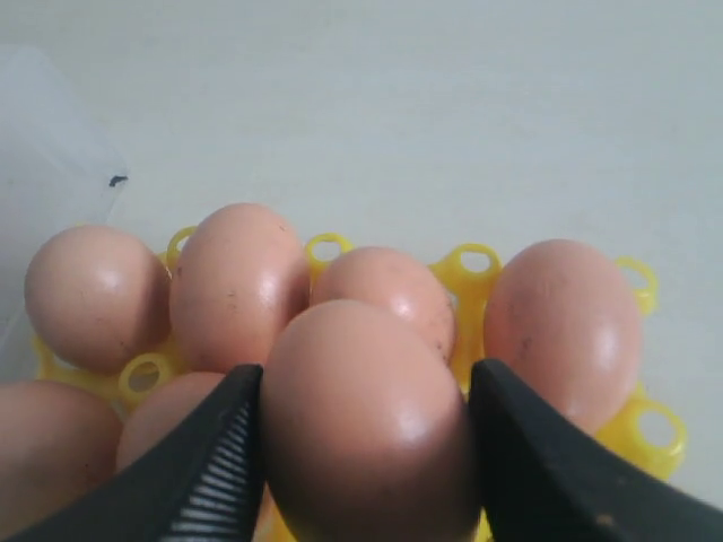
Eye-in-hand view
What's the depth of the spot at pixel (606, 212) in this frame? 23.3 centimetres or so.
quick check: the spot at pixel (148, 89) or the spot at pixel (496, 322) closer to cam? The spot at pixel (496, 322) is closest.
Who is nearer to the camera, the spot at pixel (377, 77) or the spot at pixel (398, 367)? The spot at pixel (398, 367), I think.
